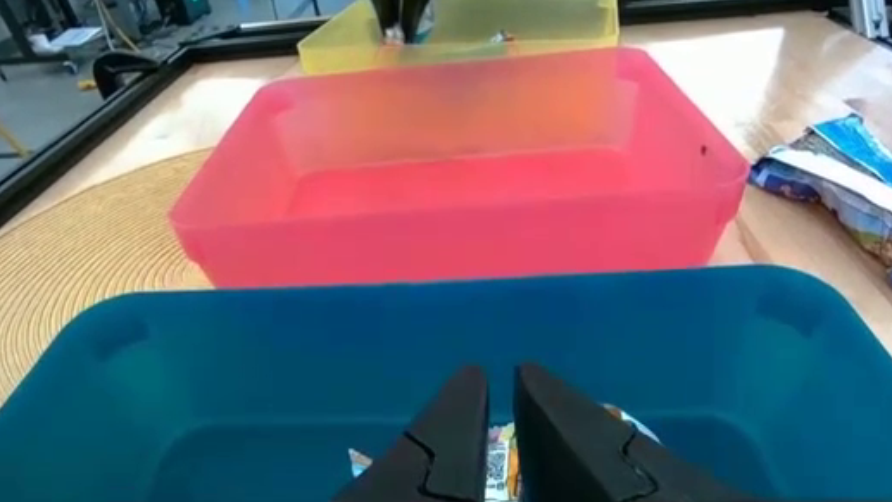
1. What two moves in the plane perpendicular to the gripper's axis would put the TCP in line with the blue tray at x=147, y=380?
12.5 cm left, then 5.4 cm down
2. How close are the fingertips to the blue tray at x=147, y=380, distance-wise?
16.5 cm
